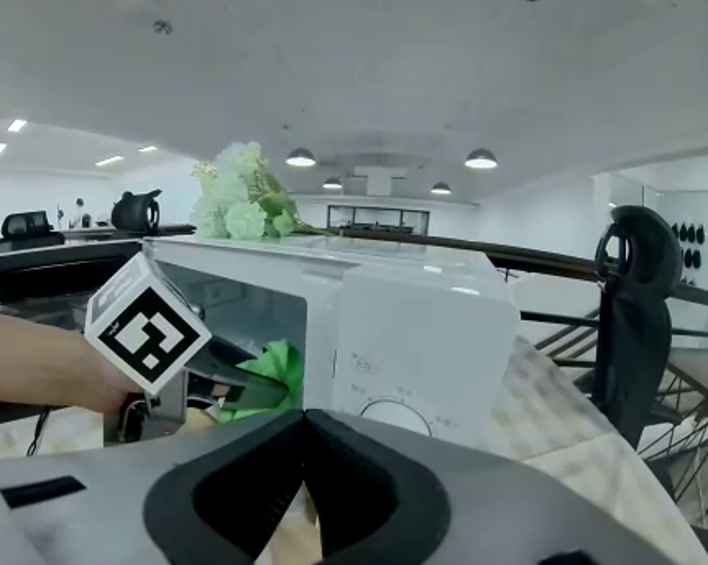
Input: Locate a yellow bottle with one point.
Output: No yellow bottle in view
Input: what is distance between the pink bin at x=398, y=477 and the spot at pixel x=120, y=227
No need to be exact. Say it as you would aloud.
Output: Pink bin not found
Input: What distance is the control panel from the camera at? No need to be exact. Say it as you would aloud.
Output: One hundred thirteen millimetres
